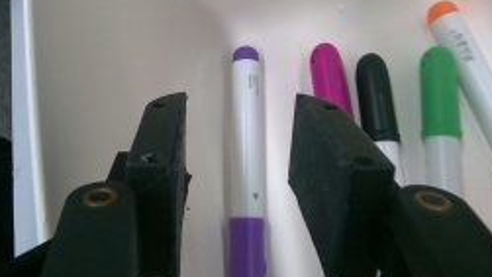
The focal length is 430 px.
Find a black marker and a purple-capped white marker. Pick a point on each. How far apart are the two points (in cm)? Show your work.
Black marker: at (373, 95), depth ≈ 20.1 cm
Purple-capped white marker: at (247, 185), depth ≈ 20.1 cm
Offset across the image ≈ 7.3 cm
Depth offset = 20.1 - 20.1 = 0.0 cm
Straight-line distance = √(offset across the image² + depth offset²) = √(7.3² + 0.0²) = 7.3 cm
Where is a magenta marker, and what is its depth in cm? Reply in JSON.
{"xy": [330, 79], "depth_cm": 20.8}
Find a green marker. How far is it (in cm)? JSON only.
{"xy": [438, 105], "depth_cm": 19.3}
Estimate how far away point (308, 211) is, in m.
0.09
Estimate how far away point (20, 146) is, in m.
0.25
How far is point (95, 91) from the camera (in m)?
0.12
